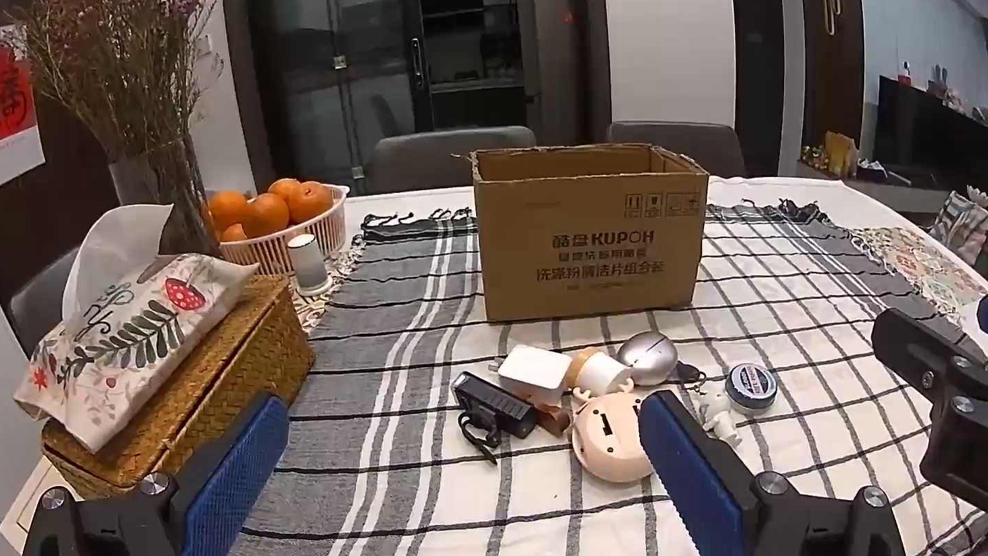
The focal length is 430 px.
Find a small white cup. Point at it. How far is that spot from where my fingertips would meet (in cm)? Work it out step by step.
Where the fingertips would meet: pixel (462, 384), depth ≈ 13.1 cm
Small white cup: pixel (309, 260), depth ≈ 52.5 cm
Forward = object depth - fingertip depth = 52.5 - 13.1 = 39.4 cm
Right of the fingertips ≈ -19.7 cm
Down from the fingertips ≈ -5.1 cm
Distance = sqrt(forward^2 + right^2 + down^2) = sqrt(39.4^2 + (-19.7)^2 + (-5.1)^2) = 44.3 cm
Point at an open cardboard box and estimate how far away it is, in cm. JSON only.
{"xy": [589, 236], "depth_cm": 38.5}
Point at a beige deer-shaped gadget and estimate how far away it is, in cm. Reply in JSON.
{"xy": [606, 436], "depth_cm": 26.1}
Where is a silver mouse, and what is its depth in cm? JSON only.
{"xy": [648, 353], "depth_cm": 33.4}
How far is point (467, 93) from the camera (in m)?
2.860
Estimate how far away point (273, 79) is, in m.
1.643
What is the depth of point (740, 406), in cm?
29.5
